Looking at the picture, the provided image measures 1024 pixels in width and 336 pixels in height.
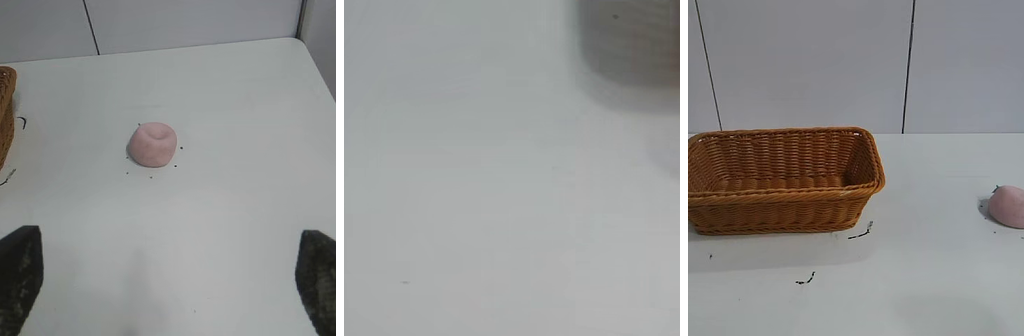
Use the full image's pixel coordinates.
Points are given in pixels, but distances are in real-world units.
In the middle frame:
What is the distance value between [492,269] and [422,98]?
0.115 meters

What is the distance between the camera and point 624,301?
1.171 feet

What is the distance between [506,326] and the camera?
35.0 cm

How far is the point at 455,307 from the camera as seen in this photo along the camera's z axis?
356 millimetres

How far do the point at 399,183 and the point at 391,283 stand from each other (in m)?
0.057

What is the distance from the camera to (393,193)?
1.293ft

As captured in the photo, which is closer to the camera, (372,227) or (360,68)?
(372,227)

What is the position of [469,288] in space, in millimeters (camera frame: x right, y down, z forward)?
(-19, 57, 362)

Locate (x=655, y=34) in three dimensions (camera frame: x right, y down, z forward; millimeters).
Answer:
(88, -82, 462)

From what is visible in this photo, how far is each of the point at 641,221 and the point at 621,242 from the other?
0.016 metres

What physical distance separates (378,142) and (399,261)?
0.074m

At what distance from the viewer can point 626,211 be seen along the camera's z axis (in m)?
0.386

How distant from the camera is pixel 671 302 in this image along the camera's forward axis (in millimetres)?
356

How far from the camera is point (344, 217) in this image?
38.6cm

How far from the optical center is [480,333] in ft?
1.143

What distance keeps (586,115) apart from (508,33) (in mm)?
78

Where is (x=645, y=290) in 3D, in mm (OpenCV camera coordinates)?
(64, 59, 360)

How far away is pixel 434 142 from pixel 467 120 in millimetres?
23

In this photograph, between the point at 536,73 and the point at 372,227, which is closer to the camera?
the point at 372,227

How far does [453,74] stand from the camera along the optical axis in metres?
0.442
